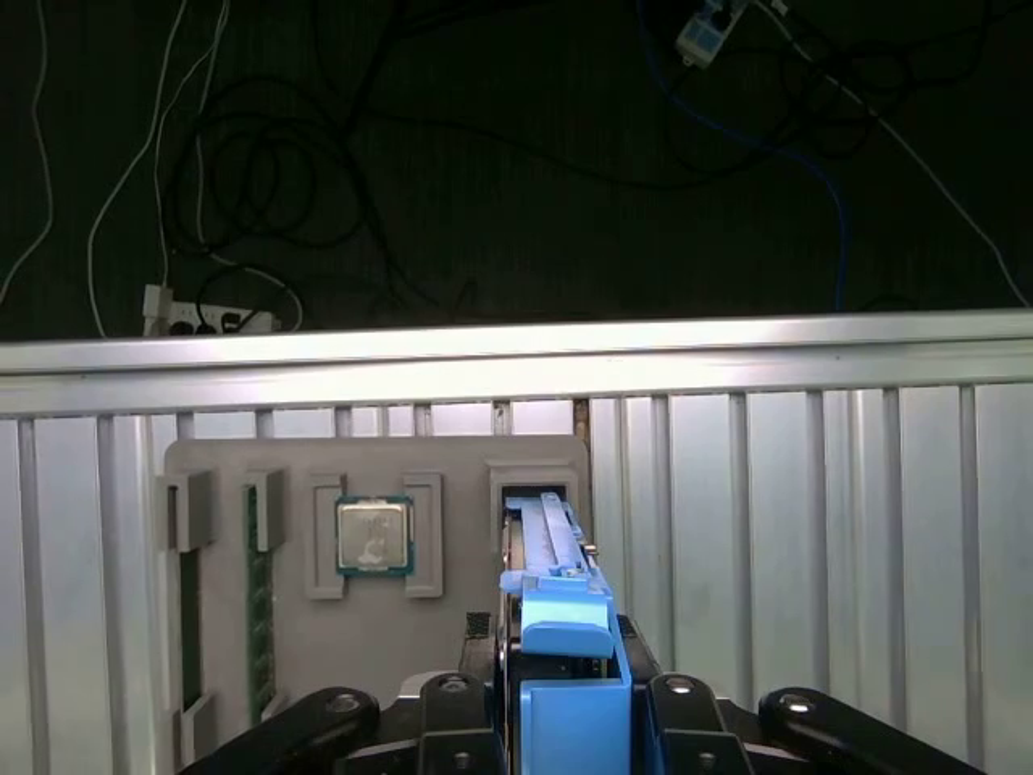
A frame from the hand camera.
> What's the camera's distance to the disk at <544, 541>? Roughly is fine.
19 cm
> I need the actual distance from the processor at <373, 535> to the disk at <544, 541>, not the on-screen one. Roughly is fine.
13 cm
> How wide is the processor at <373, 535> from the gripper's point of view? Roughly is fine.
4 cm
